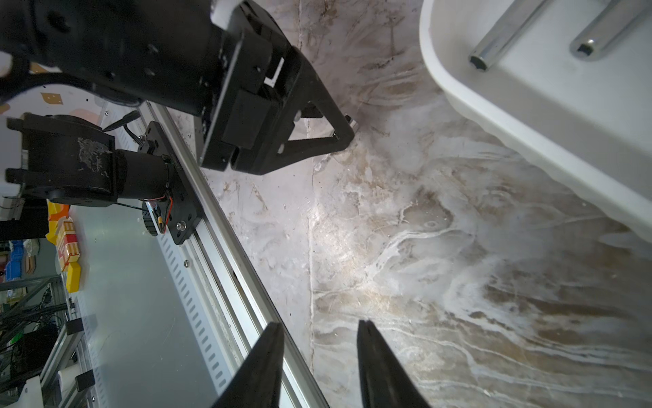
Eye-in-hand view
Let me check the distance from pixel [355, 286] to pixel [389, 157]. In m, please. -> roughly 0.112 metres
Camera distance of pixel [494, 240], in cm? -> I'd estimate 16.1 centimetres.
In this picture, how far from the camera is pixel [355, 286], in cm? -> Maybe 21.1 centimetres.
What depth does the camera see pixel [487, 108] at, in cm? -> 11.0 centimetres.
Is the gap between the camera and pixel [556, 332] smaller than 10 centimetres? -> No.
